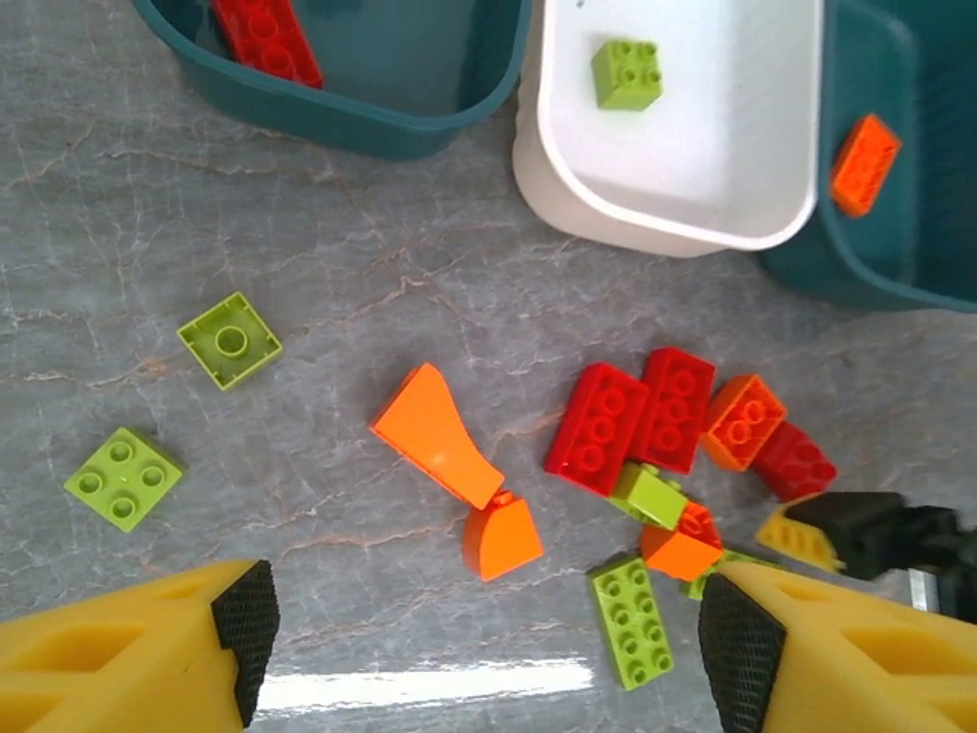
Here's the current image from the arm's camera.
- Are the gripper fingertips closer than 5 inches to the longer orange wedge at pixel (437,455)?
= No
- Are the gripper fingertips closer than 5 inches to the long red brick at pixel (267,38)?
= No
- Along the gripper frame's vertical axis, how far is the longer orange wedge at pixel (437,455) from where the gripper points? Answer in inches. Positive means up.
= -3.3
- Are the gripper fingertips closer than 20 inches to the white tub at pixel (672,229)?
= Yes
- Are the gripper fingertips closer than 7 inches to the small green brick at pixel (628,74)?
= No
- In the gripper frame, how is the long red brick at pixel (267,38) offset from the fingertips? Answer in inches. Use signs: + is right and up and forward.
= [-4.1, 3.5, 9.5]
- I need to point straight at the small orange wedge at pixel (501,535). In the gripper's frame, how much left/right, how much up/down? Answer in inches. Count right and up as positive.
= [0.2, -4.7]
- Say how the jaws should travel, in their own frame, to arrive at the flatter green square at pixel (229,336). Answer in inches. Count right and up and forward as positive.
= [-4.5, -1.2, 6.7]
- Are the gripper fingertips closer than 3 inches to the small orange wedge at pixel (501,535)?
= No
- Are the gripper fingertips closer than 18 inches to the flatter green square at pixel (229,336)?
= Yes
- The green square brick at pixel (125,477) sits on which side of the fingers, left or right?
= left
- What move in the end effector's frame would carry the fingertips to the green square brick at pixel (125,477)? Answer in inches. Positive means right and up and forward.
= [-5.9, -3.0, 5.1]
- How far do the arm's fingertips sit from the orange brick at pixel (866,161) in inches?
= 16.9
